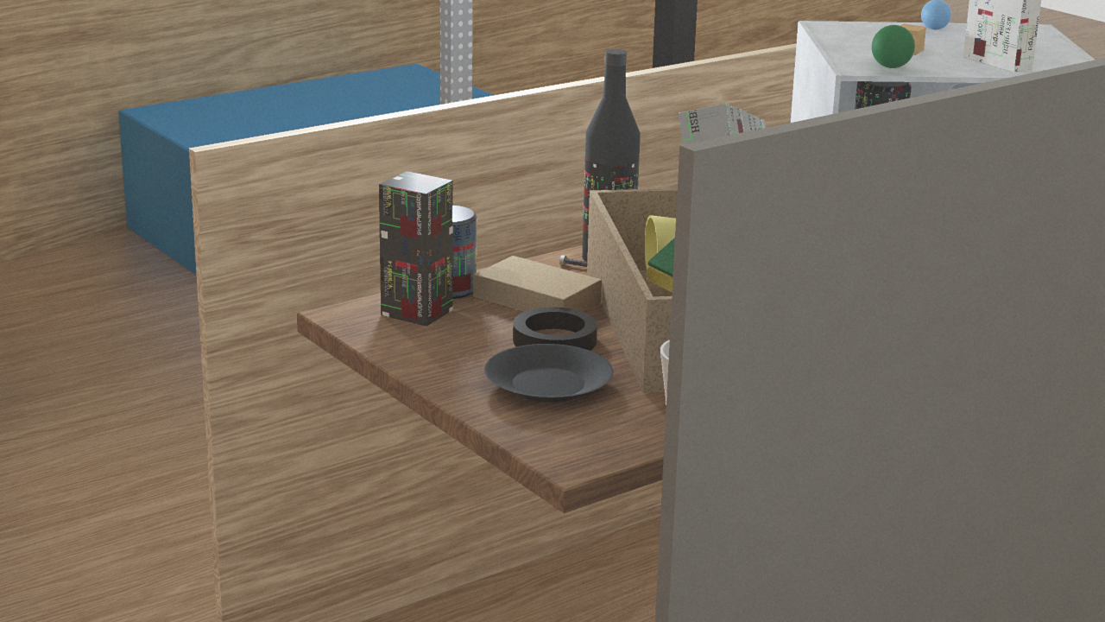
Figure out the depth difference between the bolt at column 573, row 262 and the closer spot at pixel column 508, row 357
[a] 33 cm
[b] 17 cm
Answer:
[a] 33 cm
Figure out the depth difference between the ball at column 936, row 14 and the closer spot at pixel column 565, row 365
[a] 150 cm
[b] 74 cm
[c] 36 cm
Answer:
[c] 36 cm
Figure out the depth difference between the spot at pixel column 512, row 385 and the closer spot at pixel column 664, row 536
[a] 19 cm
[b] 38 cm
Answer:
[b] 38 cm
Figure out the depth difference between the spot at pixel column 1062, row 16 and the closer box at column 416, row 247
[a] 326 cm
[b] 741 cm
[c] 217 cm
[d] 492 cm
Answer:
[d] 492 cm
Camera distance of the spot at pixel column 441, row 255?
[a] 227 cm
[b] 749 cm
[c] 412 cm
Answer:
[a] 227 cm
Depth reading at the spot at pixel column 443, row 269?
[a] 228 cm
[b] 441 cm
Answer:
[a] 228 cm
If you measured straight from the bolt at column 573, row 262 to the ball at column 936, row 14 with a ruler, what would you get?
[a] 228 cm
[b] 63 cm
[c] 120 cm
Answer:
[b] 63 cm
